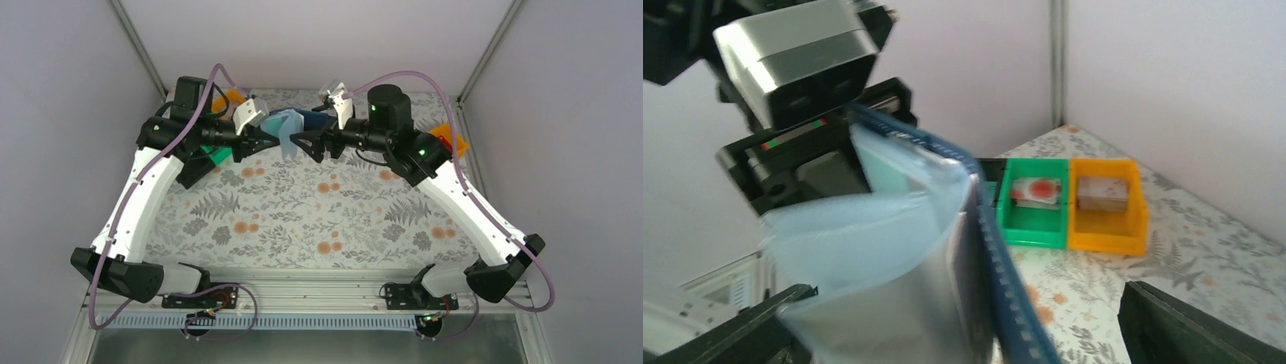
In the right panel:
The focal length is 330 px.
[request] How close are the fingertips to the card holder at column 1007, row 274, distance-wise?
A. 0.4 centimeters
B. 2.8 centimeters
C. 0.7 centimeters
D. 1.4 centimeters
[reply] B
